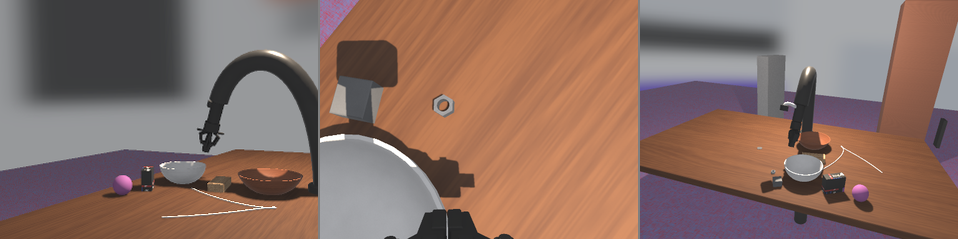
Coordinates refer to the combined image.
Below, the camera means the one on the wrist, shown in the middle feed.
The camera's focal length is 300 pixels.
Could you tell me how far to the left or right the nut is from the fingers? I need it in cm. Left: 0.4 cm.
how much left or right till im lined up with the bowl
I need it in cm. Left: 9.2 cm.
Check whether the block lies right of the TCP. No.
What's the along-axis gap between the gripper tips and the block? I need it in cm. Around 11.3 cm.
